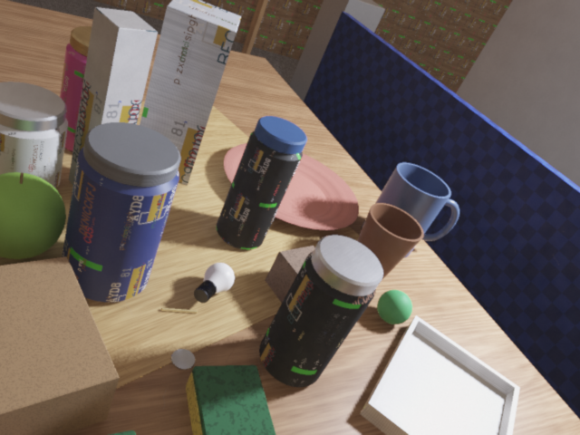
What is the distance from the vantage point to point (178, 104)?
57.4 centimetres

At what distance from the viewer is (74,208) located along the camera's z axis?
0.393 m

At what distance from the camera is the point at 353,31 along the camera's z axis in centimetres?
117.7

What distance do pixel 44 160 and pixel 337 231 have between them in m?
0.383

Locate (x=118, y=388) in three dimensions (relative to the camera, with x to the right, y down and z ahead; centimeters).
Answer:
(-13.6, 13.5, 38.3)

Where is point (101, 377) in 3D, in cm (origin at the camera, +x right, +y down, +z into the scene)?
(-12.7, 10.8, 32.5)

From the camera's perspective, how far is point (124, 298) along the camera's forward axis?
1.452 ft

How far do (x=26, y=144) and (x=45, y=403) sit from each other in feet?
0.868

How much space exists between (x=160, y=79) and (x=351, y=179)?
0.392m

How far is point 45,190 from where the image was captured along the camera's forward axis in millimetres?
424

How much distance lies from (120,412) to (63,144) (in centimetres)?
28.3

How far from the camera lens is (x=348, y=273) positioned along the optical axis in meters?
0.380

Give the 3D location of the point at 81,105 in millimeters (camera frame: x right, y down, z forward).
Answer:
(-218, -117, 503)

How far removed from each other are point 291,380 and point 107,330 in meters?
0.168

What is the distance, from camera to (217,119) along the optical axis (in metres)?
0.828

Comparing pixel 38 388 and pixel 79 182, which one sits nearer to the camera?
pixel 38 388

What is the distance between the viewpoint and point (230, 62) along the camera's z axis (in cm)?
108.4

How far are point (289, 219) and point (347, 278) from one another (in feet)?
0.885

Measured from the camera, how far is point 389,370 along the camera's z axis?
0.489m
